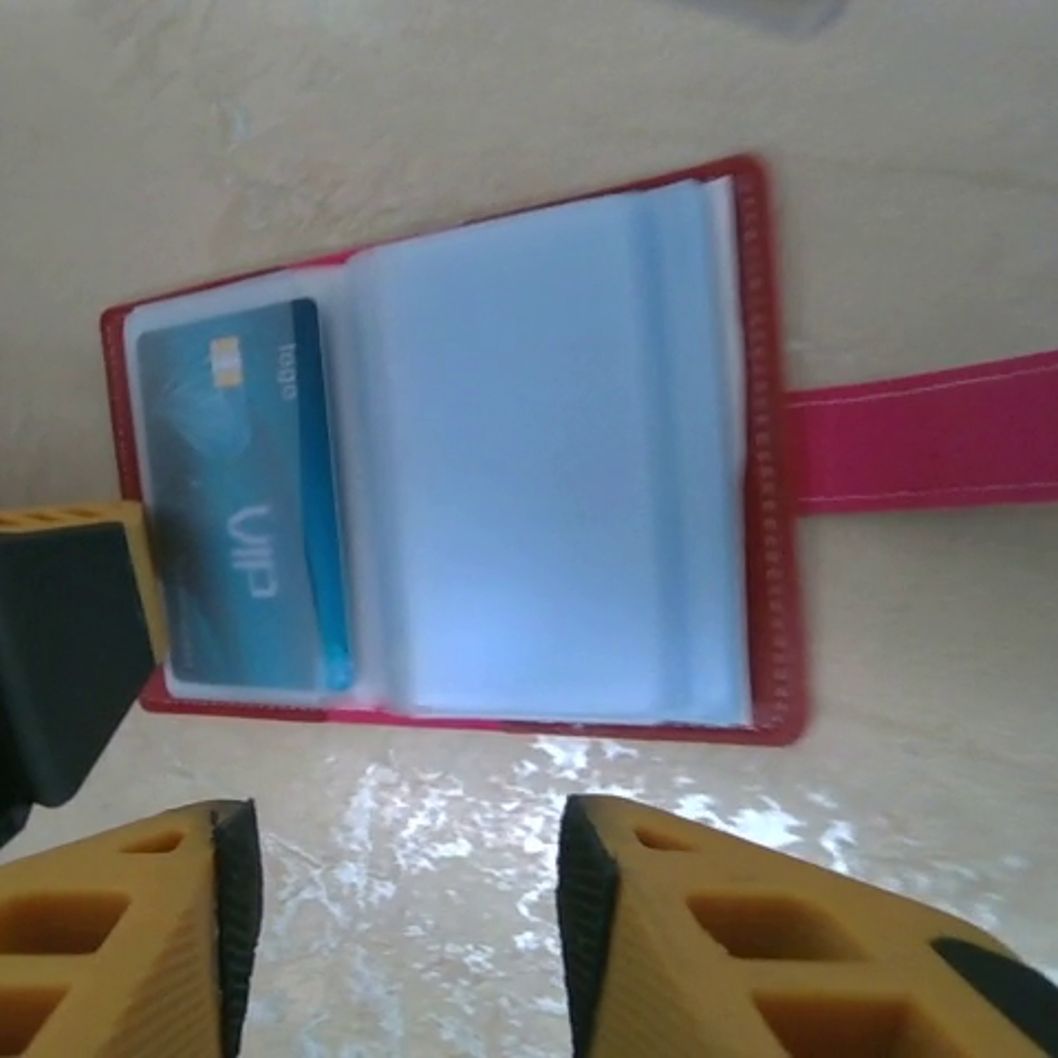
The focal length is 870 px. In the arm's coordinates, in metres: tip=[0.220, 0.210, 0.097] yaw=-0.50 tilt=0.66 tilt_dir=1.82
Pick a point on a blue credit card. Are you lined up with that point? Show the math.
Blue credit card: pixel (245, 512)
Where the gripper would land if lowered straight down: (604, 705)
Offset right in the image: about -0.082 m
Offset up in the image: about 0.036 m
Image right, in the arm's axes = (cos(yaw), sin(yaw)) = (cos(-0.50), sin(-0.50)) = (0.878, -0.479)
Image up, in the arm's axes = (-sin(yaw), cos(yaw)) = (0.479, 0.878)
Move = offset right * image right + offset up * image up = -0.082 * (0.878, -0.479) + 0.036 * (0.479, 0.878) = (-0.055, 0.071) m
Target = tip + move = (0.220, 0.210) + (-0.055, 0.071) = (0.165, 0.281) m
Length of the move = sqrt((-0.055)^2 + 0.071^2) = 0.090 m
Lined up (within 0.02 m)? 0.090 >= 0.02, so no
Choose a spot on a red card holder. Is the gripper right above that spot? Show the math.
Red card holder: pixel (763, 444)
Where the gripper would land if lowered straight down: (604, 705)
Offset right in the image: about 0.027 m
Offset up in the image: about 0.048 m
Image right, in the arm's axes = (cos(yaw), sin(yaw)) = (cos(-0.50), sin(-0.50)) = (0.878, -0.479)
Image up, in the arm's axes = (-sin(yaw), cos(yaw)) = (0.479, 0.878)
Move = offset right * image right + offset up * image up = 0.027 * (0.878, -0.479) + 0.048 * (0.479, 0.878) = (0.047, 0.029) m
Target = tip + move = (0.220, 0.210) + (0.047, 0.029) = (0.267, 0.239) m
Length of the move = sqrt(0.047^2 + 0.029^2) = 0.055 m
Lined up (within 0.02 m)? 0.055 >= 0.02, so no
